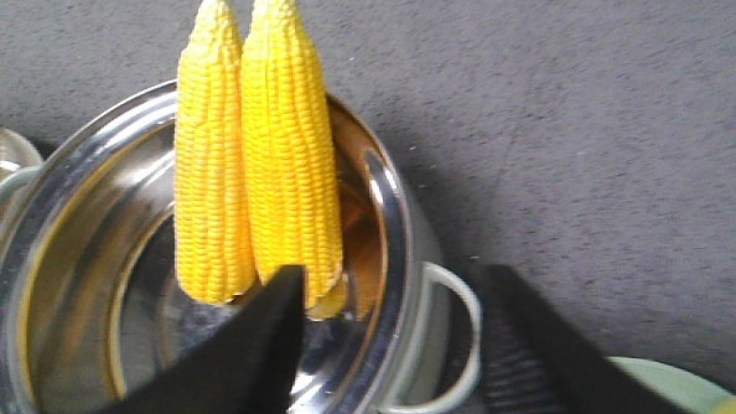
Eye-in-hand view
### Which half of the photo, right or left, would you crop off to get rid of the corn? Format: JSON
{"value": "left"}

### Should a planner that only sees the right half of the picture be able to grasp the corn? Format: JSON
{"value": "no"}

